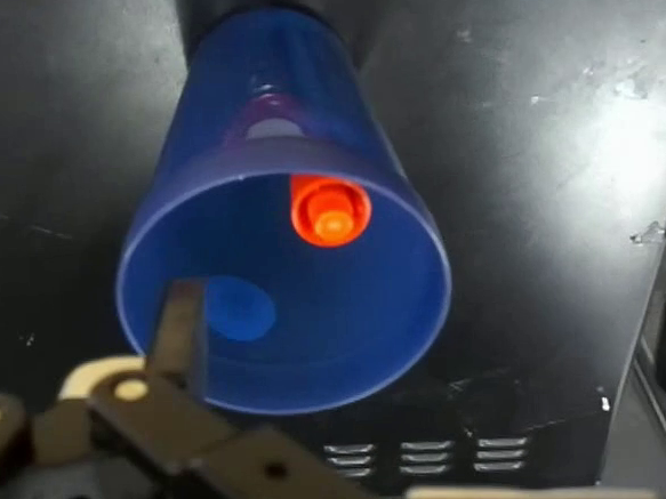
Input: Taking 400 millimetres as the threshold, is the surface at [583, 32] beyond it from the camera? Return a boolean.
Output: False
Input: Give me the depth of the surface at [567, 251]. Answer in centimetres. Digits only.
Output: 36.4
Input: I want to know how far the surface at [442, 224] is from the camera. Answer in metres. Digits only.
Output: 0.349
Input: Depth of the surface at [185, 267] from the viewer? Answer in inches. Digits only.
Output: 9.7
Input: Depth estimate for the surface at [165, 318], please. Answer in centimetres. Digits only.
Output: 13.8
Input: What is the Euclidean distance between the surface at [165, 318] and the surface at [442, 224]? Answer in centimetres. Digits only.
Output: 22.5
